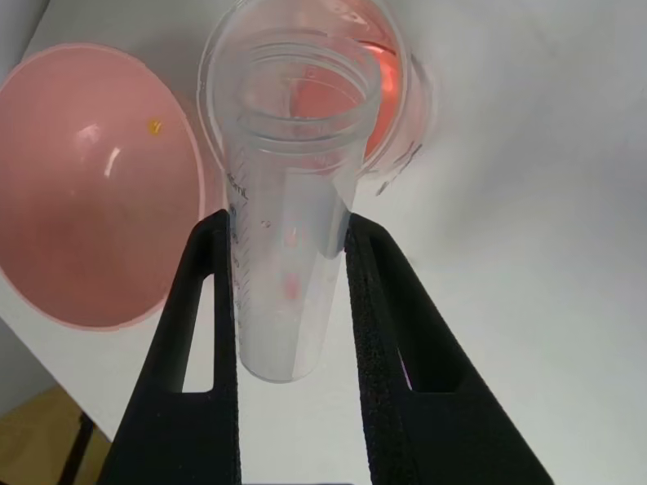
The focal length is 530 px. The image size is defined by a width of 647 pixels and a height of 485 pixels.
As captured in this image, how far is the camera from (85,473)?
1.421 meters

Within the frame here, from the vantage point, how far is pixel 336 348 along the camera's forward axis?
0.316 m

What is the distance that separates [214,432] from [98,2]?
13.17 inches

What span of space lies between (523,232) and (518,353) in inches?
2.49

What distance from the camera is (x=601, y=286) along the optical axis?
276mm

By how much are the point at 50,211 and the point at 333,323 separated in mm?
189

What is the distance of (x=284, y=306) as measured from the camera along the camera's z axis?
133mm

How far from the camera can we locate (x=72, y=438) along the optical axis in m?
1.416

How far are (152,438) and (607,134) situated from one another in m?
0.261

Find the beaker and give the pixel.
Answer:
(401, 115)

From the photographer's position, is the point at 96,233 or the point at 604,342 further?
the point at 96,233

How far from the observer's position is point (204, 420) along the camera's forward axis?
73 mm

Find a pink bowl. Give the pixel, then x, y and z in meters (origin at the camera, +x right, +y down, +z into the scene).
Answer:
(86,188), at (-0.153, -0.035, 0.323)

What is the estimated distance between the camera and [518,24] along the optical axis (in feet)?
0.879

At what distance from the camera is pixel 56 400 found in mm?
1416

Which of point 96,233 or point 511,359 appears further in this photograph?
point 96,233

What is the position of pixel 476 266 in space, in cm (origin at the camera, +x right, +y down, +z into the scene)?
(7.8, 1.2, 28.9)

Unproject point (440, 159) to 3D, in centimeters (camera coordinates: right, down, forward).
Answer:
(5.9, -4.3, 28.6)

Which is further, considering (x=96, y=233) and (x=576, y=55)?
(x=96, y=233)
